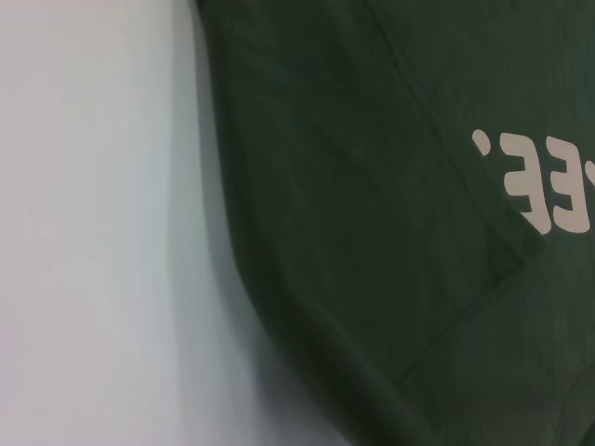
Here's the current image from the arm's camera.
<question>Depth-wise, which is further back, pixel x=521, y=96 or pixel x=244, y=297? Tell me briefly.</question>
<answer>Farther: pixel x=521, y=96</answer>
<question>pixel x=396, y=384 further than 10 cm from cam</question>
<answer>yes</answer>
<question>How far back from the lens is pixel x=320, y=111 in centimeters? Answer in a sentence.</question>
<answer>Pixel x=320, y=111 sits about 22.2 cm away.</answer>
